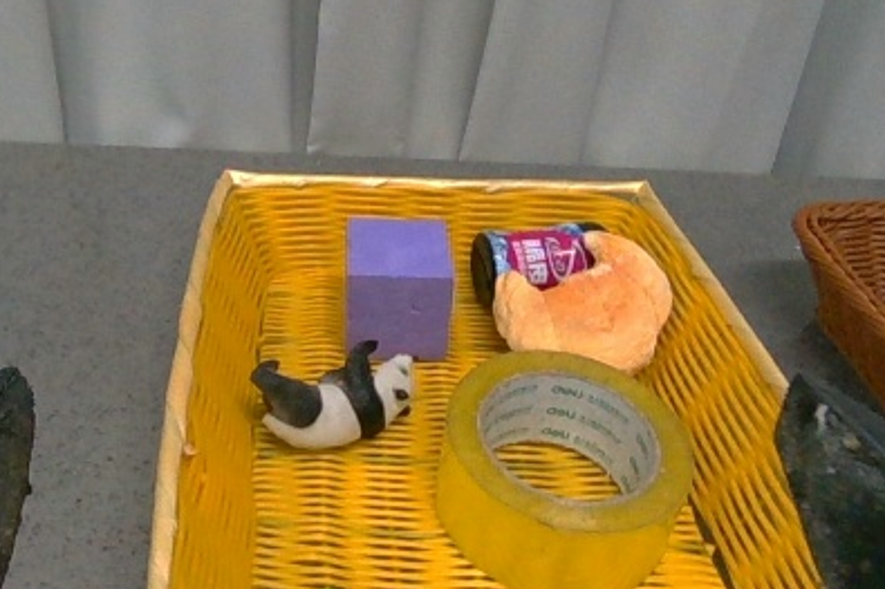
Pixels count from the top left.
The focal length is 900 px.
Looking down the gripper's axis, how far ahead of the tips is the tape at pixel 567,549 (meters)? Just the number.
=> 0.170
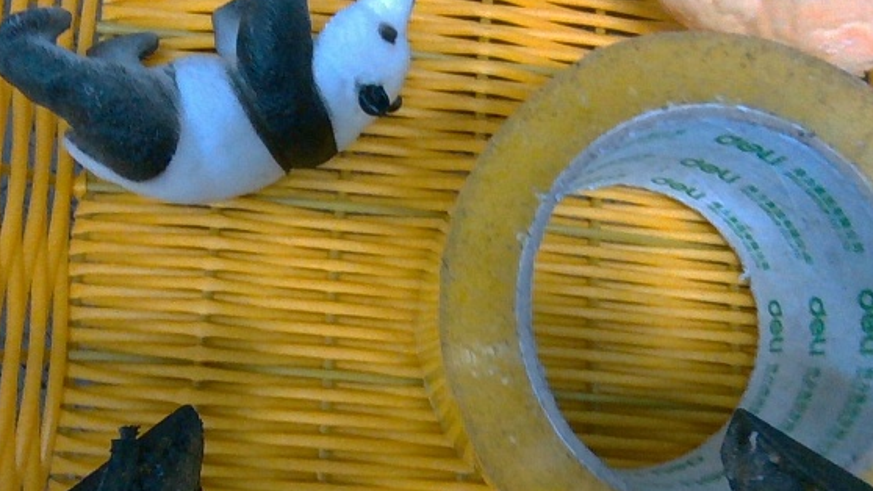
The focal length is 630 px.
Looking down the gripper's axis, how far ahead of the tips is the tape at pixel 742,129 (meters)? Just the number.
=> 0.047
